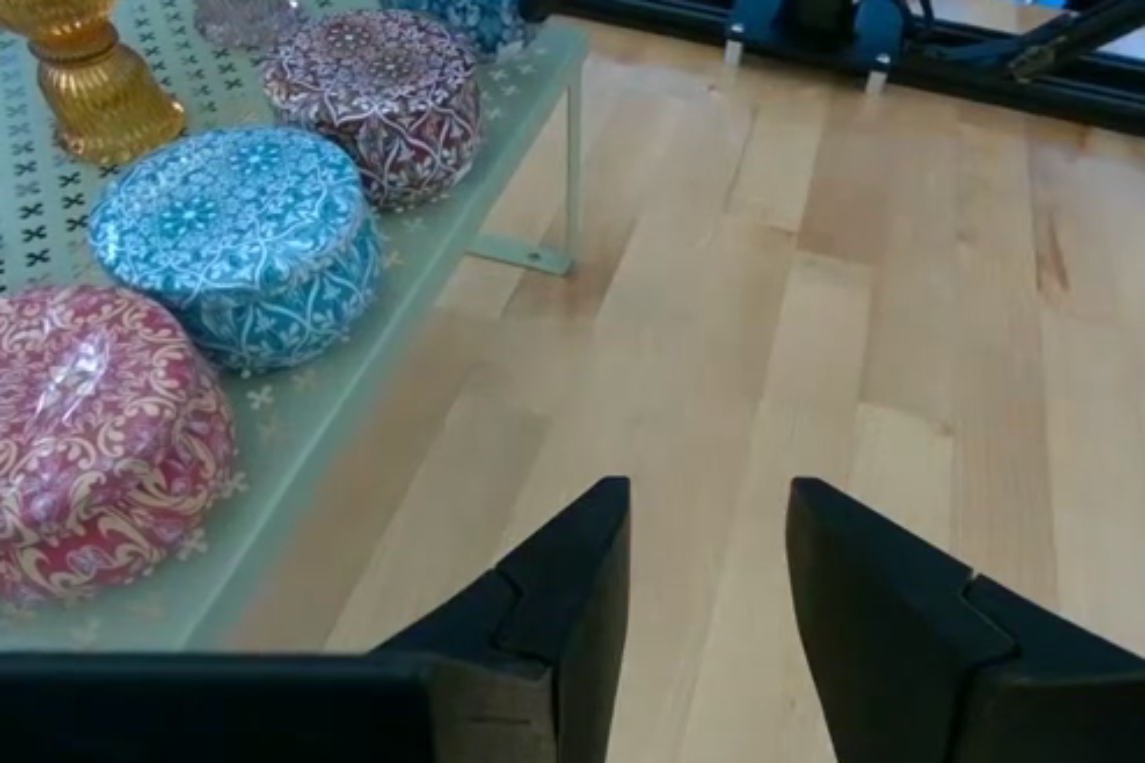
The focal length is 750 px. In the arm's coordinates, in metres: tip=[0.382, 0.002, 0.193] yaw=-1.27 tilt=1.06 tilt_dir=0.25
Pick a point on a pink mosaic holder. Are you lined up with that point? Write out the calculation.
Pink mosaic holder: pixel (61, 420)
Where the gripper would land if lowered vertically: below the image
Gap right in the image ≈ -0.118 m
Gap up in the image ≈ 0.029 m
Image right, in the arm's axes = (cos(yaw), sin(yaw)) = (cos(-1.27), sin(-1.27)) = (0.296, -0.955)
Image up, in the arm's axes = (-sin(yaw), cos(yaw)) = (0.955, 0.296)
Move = gap right × image right + gap up × image up = -0.118 × (0.296, -0.955) + 0.029 × (0.955, 0.296) = (-0.007, 0.121) m
Target = tip + move = (0.382, 0.002) + (-0.007, 0.121) = (0.375, 0.123) m
Distance to move = √((-0.007)² + 0.121²) = 0.121 m
Lined up (within 0.02 m)? 0.121 ≥ 0.02, so no
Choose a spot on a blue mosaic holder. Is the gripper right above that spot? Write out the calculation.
Blue mosaic holder: pixel (230, 223)
Where the gripper would land if lowered vertically: below the image
Gap right in the image ≈ -0.104 m
Gap up in the image ≈ 0.086 m
Image right, in the arm's axes = (cos(yaw), sin(yaw)) = (cos(-1.27), sin(-1.27)) = (0.296, -0.955)
Image up, in the arm's axes = (-sin(yaw), cos(yaw)) = (0.955, 0.296)
Move = gap right × image right + gap up × image up = -0.104 × (0.296, -0.955) + 0.086 × (0.955, 0.296) = (0.051, 0.125) m
Target = tip + move = (0.382, 0.002) + (0.051, 0.125) = (0.433, 0.127) m
Distance to move = √(0.051² + 0.125²) = 0.135 m
Lined up (within 0.02 m)? 0.135 ≥ 0.02, so no
